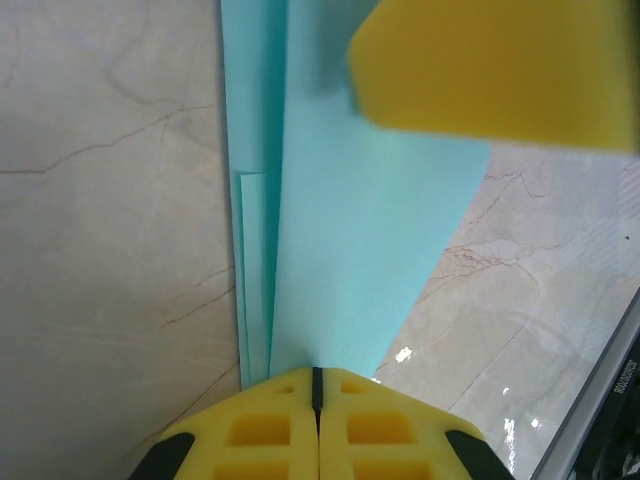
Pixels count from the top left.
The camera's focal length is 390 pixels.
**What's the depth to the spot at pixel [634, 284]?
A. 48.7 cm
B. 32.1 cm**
B

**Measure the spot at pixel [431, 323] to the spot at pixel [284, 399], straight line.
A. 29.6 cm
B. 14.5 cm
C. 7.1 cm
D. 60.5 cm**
C

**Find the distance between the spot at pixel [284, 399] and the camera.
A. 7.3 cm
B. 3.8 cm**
A

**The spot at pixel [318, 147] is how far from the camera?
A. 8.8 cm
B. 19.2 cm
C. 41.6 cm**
A

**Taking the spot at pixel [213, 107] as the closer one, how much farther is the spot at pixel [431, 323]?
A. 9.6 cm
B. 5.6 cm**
B

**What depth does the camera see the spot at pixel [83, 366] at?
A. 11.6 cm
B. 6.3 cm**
B

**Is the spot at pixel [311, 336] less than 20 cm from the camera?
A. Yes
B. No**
A

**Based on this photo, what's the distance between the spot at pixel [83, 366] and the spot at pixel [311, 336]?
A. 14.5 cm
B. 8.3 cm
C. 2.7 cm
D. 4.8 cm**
D

